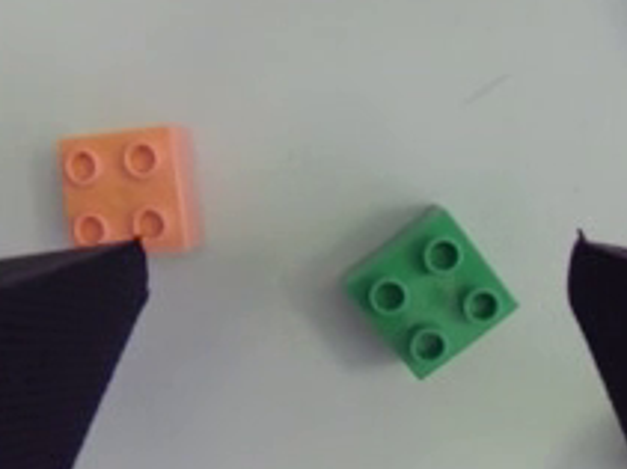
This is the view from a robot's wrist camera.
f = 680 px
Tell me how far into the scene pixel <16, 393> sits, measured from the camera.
7.9 centimetres

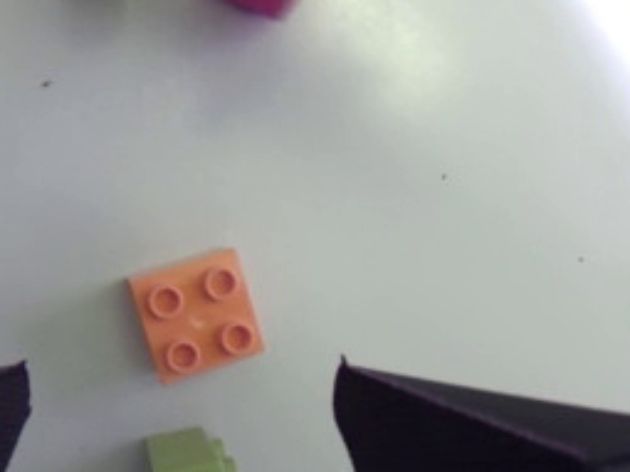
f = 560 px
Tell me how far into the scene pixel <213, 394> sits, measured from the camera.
17.2 centimetres

